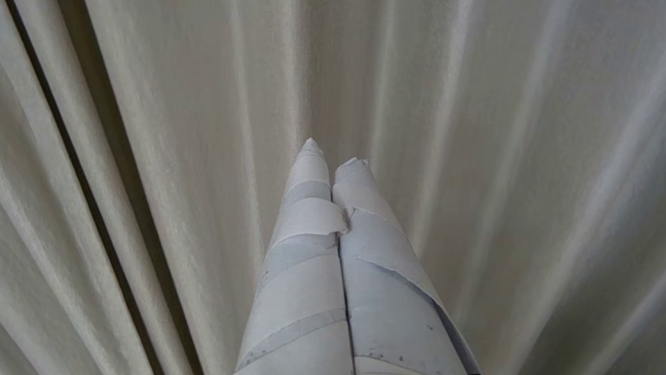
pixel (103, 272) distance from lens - 0.667 m
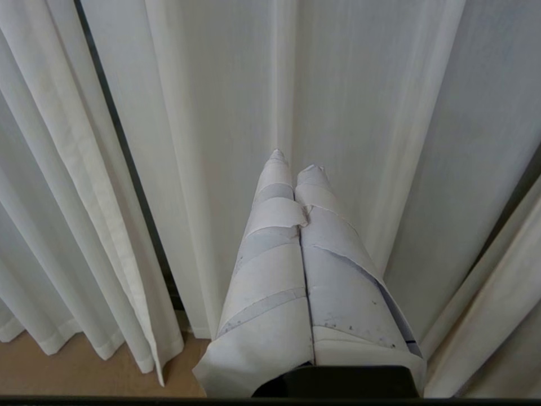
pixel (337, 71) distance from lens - 0.600 m
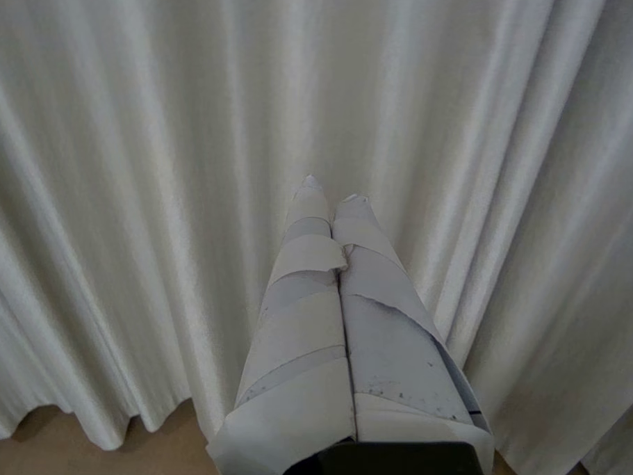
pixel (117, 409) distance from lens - 1.048 m
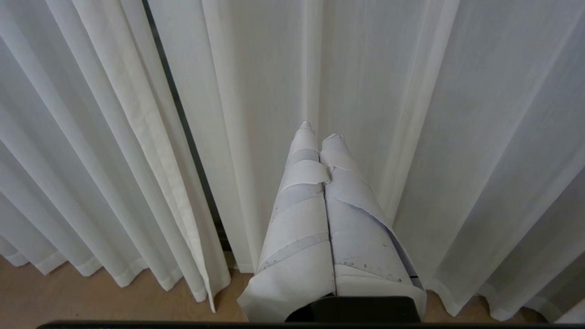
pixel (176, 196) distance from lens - 0.790 m
